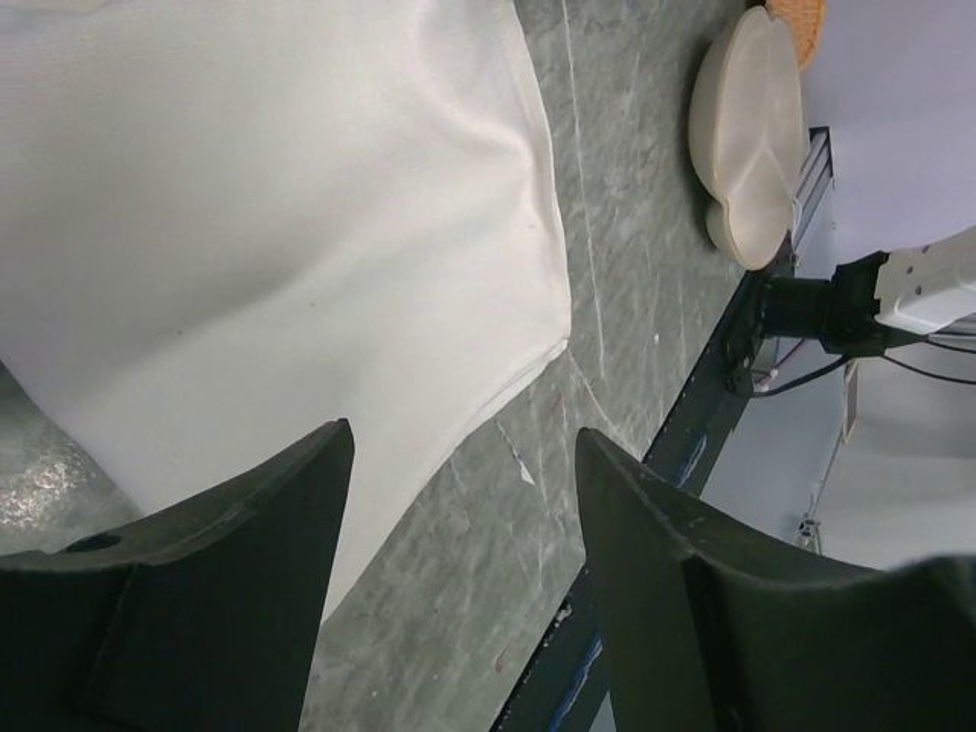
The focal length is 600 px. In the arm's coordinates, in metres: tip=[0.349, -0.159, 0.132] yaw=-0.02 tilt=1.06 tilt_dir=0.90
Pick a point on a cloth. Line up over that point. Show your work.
Cloth: pixel (279, 212)
Where the gripper would land: (246, 388)
Offset right in the image ≈ 0.016 m
Offset up in the image ≈ 0.068 m
Image right, in the arm's axes = (cos(yaw), sin(yaw)) = (cos(-0.02), sin(-0.02)) = (1.000, -0.020)
Image up, in the arm's axes = (-sin(yaw), cos(yaw)) = (0.020, 1.000)
Move = offset right * image right + offset up * image up = 0.016 * (1.000, -0.020) + 0.068 * (0.020, 1.000) = (0.017, 0.068) m
Goal = tip + move = (0.349, -0.159) + (0.017, 0.068) = (0.366, -0.091) m
Distance to move = sqrt(0.017^2 + 0.068^2) = 0.070 m
Already lined up (within 0.02 m)? 0.070 >= 0.02, so no
